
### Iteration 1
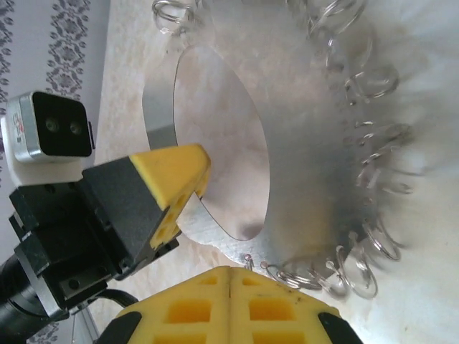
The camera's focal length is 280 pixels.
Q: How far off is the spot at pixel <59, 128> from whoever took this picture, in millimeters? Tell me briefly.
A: I'd say 182 mm.
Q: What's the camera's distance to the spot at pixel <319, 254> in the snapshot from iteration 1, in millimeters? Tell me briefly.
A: Maybe 173 mm.
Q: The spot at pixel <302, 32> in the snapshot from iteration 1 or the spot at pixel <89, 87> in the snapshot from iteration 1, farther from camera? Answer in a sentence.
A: The farther one is the spot at pixel <89, 87> in the snapshot from iteration 1.

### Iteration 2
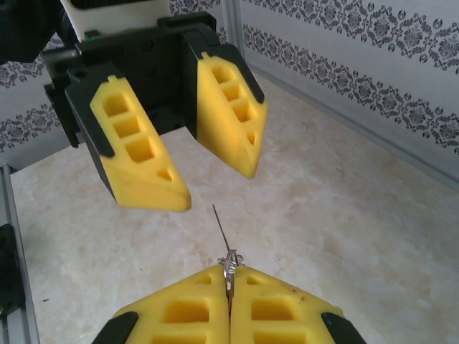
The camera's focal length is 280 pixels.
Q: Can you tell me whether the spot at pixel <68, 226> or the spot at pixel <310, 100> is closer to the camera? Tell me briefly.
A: The nearer one is the spot at pixel <68, 226>.
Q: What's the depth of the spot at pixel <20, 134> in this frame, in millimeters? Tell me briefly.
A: Roughly 695 mm from the viewpoint.
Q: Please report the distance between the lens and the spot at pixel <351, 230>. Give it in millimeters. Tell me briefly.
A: Maybe 479 mm.
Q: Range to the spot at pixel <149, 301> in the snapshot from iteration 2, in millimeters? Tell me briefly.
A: 69 mm or so.

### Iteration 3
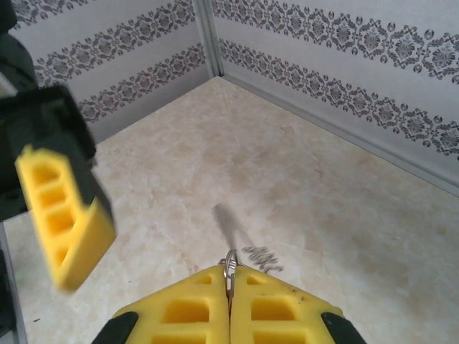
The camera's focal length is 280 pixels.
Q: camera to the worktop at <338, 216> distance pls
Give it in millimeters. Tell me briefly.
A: Depth: 508 mm.

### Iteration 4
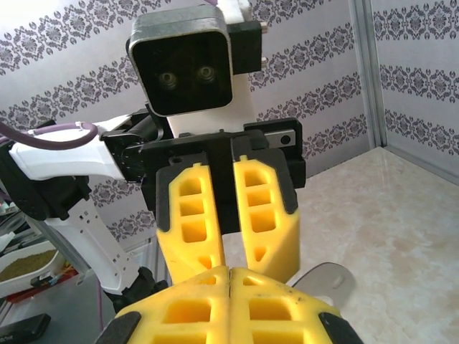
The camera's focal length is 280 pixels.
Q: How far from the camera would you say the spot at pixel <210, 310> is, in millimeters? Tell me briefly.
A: I'd say 71 mm.
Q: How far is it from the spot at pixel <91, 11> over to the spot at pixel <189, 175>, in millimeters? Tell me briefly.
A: Around 680 mm, point to point.
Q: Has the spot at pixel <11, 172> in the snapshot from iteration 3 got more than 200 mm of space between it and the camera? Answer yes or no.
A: no
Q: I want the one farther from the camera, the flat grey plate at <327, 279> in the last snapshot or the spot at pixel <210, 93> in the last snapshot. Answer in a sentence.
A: The flat grey plate at <327, 279> in the last snapshot lies farther out.
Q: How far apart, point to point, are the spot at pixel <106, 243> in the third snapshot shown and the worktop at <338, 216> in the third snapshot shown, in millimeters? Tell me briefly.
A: Best guess: 452 mm.
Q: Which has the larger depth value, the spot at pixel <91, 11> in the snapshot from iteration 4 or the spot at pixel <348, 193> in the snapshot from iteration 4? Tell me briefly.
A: the spot at pixel <348, 193> in the snapshot from iteration 4
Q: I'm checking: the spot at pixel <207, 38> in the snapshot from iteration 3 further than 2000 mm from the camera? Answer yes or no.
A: no
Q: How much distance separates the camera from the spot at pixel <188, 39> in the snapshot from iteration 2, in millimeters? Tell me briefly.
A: About 149 mm.
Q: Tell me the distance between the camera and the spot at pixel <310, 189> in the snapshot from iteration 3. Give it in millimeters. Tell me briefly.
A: Roughly 558 mm.
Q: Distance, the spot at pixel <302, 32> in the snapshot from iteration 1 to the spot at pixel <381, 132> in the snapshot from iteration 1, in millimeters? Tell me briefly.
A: approx 95 mm
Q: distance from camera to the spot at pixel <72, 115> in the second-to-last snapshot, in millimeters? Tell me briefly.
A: Roughly 159 mm.
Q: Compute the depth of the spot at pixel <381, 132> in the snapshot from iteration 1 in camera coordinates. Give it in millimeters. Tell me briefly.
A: Roughly 150 mm from the viewpoint.
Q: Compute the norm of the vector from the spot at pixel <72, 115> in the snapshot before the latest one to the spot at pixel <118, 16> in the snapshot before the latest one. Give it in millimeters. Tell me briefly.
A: Estimated: 684 mm.
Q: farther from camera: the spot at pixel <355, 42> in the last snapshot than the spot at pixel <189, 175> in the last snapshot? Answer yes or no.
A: yes
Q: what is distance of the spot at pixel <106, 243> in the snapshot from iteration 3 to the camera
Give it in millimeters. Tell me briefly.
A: Estimated at 138 mm.
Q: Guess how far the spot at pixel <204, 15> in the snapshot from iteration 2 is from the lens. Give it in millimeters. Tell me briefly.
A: Its depth is about 168 mm.
